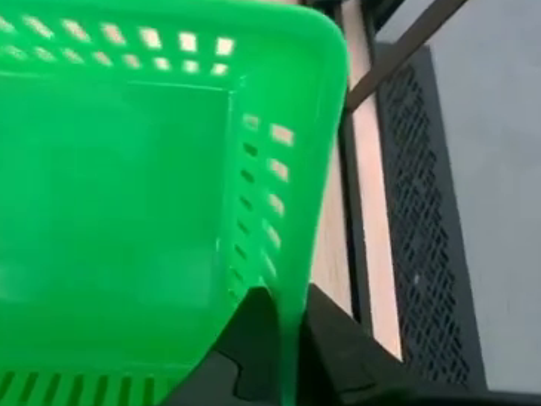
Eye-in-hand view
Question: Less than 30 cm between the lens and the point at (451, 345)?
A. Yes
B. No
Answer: B. No

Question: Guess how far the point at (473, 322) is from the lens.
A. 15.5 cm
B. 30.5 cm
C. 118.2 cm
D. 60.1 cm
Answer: D. 60.1 cm

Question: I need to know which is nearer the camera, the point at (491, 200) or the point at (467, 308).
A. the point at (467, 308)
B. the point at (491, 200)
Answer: A. the point at (467, 308)

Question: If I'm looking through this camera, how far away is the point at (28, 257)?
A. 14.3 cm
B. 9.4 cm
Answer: A. 14.3 cm

